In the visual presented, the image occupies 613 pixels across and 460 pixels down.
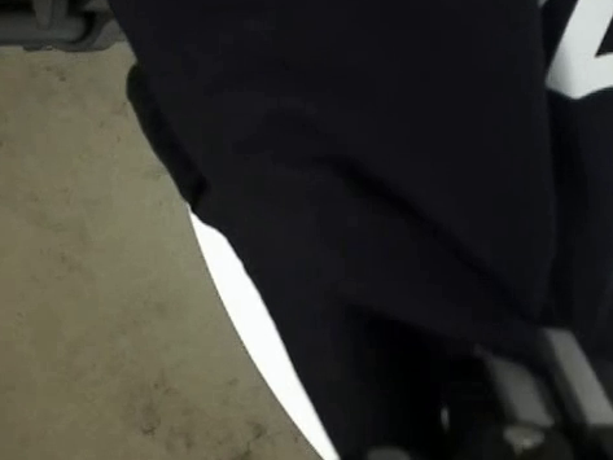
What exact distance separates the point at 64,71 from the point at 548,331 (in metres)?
1.439

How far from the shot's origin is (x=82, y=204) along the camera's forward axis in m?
1.563

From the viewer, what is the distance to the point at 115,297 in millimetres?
1585

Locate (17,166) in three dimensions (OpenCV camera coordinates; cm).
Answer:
(-46.9, -10.1, 158.2)

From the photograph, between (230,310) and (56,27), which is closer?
(56,27)

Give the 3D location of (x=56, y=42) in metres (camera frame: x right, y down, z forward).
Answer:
(-0.111, -0.083, 0.436)

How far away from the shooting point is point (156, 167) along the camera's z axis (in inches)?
59.44

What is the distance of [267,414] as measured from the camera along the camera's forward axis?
1.557 m

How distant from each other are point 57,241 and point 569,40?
1.467 meters

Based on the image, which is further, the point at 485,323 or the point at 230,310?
the point at 230,310

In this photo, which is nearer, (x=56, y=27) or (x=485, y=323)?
(x=485, y=323)

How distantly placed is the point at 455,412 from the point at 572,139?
68 millimetres

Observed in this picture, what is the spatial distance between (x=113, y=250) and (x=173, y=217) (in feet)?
0.408

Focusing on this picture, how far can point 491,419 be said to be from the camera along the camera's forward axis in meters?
0.146

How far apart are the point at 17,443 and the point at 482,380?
1.683 m

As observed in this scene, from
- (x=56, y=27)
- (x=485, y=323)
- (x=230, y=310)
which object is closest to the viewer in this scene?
(x=485, y=323)

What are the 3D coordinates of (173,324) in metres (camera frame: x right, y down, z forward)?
(-0.219, 0.157, 1.567)

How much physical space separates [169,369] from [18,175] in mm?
401

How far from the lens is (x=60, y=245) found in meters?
1.592

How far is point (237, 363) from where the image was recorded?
5.088 ft

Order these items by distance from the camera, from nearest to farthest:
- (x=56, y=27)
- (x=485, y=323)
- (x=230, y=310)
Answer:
(x=485, y=323) → (x=56, y=27) → (x=230, y=310)

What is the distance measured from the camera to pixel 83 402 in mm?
1649

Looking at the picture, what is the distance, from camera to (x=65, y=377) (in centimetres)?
164.8
